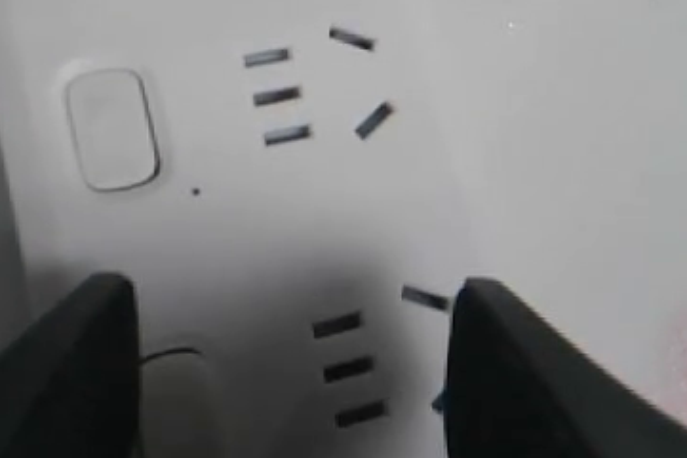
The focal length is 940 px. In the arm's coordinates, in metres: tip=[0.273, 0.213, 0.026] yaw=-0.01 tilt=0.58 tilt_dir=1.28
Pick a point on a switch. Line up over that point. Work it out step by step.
Switch: pixel (174, 420)
Where the gripper would land: (274, 388)
Gap right in the image ≈ -0.014 m
Gap up in the image ≈ -0.004 m
Image right, in the arm's axes = (cos(yaw), sin(yaw)) = (cos(-0.01), sin(-0.01)) = (1.000, -0.010)
Image up, in the arm's axes = (-sin(yaw), cos(yaw)) = (0.010, 1.000)
Move = gap right × image right + gap up × image up = -0.014 × (1.000, -0.010) + (-0.004) × (0.010, 1.000) = (-0.014, -0.004) m
Goal = tip + move = (0.273, 0.213) + (-0.014, -0.004) = (0.259, 0.209) m
Length of the move = √((-0.014)² + (-0.004)²) = 0.015 m
Lined up before moving (within 0.02 m)? 0.015 < 0.02, so yes
